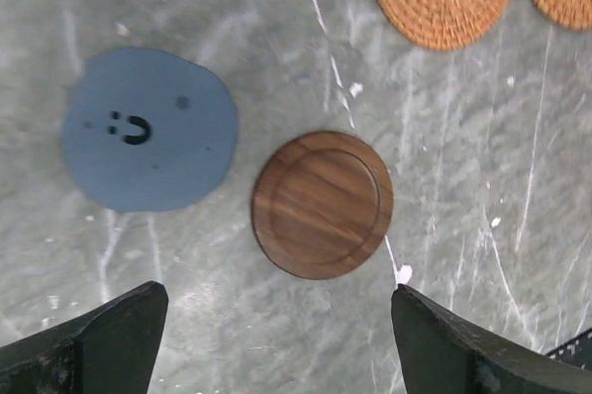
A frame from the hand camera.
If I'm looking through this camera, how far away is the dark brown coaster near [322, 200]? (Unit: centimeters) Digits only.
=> 25.5
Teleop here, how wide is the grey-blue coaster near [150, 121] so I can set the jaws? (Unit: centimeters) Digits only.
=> 8.3
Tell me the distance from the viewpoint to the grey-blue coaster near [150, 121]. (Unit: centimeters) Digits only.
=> 22.0
